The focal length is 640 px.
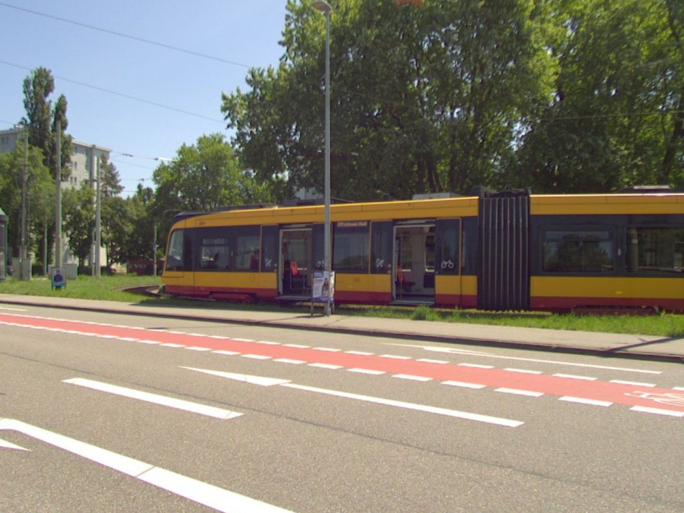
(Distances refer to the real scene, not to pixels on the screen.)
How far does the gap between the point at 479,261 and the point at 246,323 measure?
6530 mm

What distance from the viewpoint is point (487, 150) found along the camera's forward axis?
3865cm

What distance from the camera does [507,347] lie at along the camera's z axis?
41.7 feet

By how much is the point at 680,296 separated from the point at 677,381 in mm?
9092

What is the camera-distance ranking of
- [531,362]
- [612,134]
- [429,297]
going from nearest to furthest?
[531,362]
[429,297]
[612,134]

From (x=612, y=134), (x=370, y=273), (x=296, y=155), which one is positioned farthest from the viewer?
(x=296, y=155)

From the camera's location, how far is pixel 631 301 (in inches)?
673

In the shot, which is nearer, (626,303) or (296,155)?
(626,303)

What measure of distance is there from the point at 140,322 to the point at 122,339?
587cm

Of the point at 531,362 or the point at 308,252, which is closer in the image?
the point at 531,362

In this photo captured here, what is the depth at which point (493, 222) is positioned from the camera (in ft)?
57.9

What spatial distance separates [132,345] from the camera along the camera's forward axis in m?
11.3

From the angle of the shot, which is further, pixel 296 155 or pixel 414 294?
pixel 296 155

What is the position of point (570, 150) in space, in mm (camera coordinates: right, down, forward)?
(9884, -4476, 28879)

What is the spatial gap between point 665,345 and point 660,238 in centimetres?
824

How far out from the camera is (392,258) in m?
19.0

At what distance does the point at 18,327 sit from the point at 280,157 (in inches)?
840

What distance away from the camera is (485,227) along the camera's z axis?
17705 millimetres

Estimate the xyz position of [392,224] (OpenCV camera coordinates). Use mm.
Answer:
(1443, -912, 18936)

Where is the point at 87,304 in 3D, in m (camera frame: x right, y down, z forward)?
(-9.94, 1.84, 23.91)

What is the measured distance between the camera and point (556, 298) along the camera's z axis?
17245mm

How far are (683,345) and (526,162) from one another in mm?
19170

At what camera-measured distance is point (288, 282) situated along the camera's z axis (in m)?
22.5
